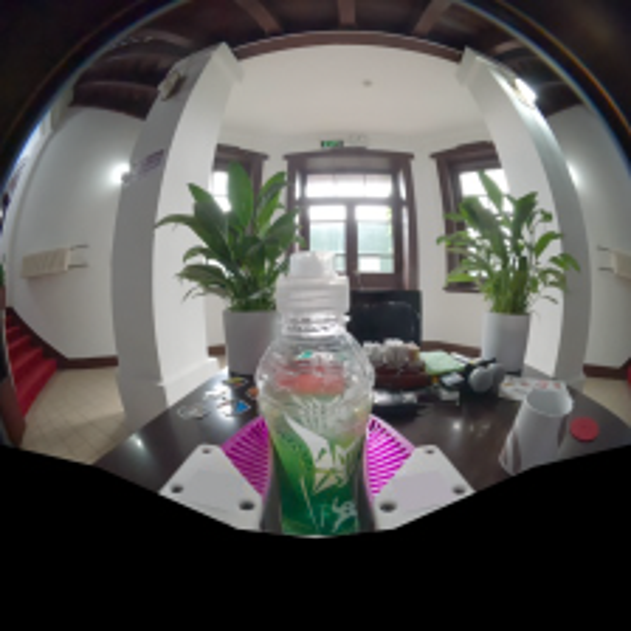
Need depth of the dark glossy tabletop at (x=184, y=429) from the camera. Measure in centimeters. Number only. -> 31.6
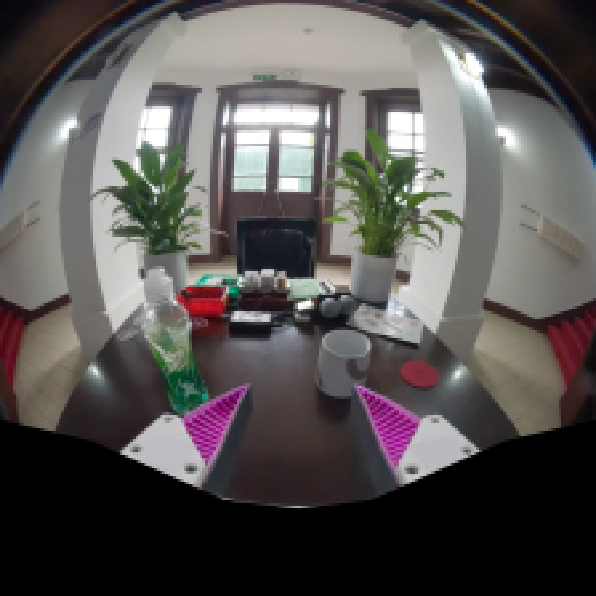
Need depth of the pale cup at (x=344, y=360) from the camera. Measure in centimeters. Number only. -> 34.7
